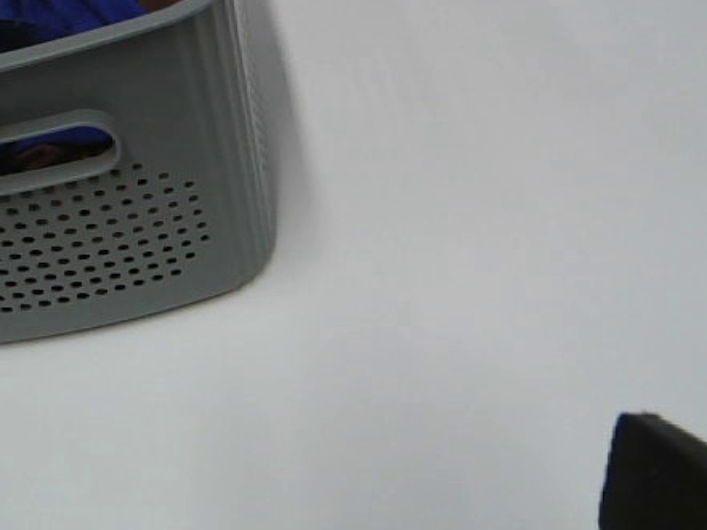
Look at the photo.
the grey basket at (x=56, y=237) camera range	37.8 cm
measured distance the grey basket at (x=56, y=237) to the point at (x=393, y=450)	19.6 cm
the point at (x=385, y=79) distance from viewpoint	58.4 cm
farther object (the point at (x=193, y=389) | the point at (x=56, y=148))	the point at (x=193, y=389)
the point at (x=129, y=24) camera distance	30.3 cm
